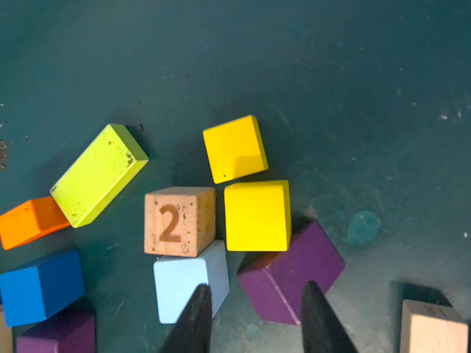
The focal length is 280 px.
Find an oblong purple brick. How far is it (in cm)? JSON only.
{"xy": [290, 275], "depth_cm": 13.6}
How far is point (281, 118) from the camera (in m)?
0.16
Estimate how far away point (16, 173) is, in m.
0.20
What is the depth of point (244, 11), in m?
0.17
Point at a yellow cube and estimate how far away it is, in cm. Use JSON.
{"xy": [257, 217], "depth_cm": 13.6}
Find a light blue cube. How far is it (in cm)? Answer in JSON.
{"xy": [184, 279], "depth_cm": 14.1}
